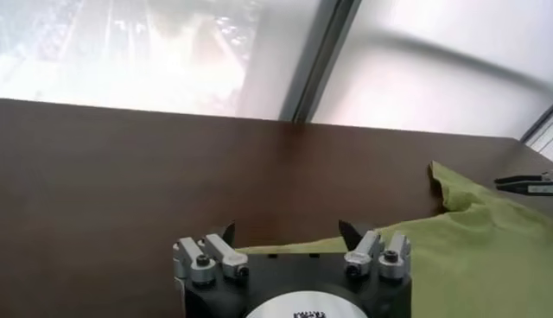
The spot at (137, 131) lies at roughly 33.3 cm from the camera.
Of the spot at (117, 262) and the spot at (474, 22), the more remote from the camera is the spot at (474, 22).
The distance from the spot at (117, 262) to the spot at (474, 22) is 94.5 cm.
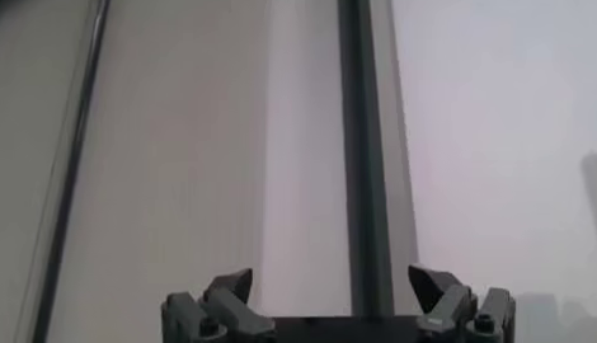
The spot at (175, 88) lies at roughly 130.4 cm from the camera.
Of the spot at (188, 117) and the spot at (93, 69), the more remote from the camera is the spot at (93, 69).
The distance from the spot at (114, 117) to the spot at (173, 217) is 43.3 cm.
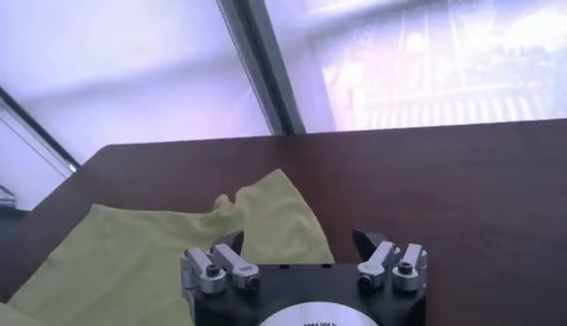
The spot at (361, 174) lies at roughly 46.9 cm from the camera.
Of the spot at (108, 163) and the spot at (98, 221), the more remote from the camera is the spot at (108, 163).
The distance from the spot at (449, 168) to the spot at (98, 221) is 64.9 cm.
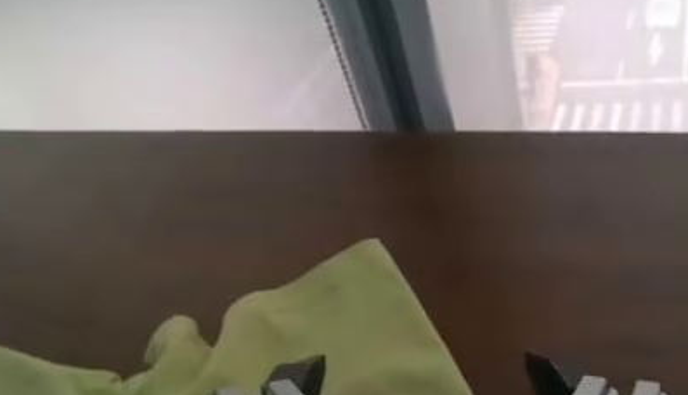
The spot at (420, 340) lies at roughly 26.8 cm from the camera.
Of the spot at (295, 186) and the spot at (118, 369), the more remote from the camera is the spot at (295, 186).
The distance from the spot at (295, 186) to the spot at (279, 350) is 15.0 cm.
